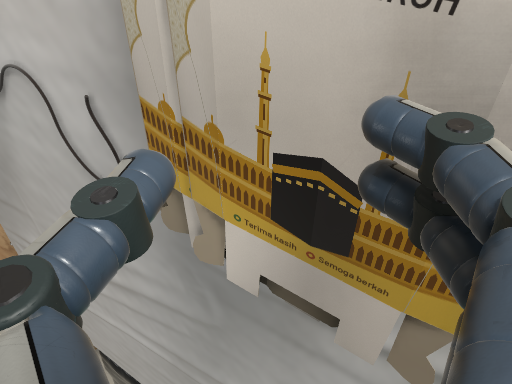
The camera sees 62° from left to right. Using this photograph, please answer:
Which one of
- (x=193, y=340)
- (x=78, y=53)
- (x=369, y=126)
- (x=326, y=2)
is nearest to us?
(x=369, y=126)

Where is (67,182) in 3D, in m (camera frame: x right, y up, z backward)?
(-0.217, 0.011, -0.492)

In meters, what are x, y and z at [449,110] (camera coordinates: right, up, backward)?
(0.056, 0.024, -0.124)

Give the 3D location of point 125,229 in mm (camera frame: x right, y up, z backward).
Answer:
(-30, -9, -98)

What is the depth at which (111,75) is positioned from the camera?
32.2 cm

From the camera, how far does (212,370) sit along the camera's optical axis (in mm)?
562

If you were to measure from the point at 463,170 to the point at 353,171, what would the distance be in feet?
0.244

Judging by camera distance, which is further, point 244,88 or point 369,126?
point 244,88

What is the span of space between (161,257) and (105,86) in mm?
196

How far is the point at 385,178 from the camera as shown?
0.371 ft

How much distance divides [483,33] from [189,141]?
0.443ft

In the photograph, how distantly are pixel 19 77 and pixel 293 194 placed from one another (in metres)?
0.353

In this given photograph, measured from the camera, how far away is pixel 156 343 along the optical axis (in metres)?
0.641

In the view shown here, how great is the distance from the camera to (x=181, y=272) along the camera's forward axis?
45.1cm

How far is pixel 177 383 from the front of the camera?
0.703 meters

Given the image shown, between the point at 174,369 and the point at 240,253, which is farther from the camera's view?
the point at 174,369

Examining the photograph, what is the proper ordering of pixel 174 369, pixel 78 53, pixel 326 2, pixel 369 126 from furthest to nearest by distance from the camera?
pixel 174 369, pixel 78 53, pixel 326 2, pixel 369 126

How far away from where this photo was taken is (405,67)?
12.4 centimetres

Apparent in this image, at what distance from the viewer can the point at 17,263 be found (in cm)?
8.3

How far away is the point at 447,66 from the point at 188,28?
0.097m

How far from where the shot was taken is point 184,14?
6.43 inches

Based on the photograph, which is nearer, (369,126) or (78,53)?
(369,126)
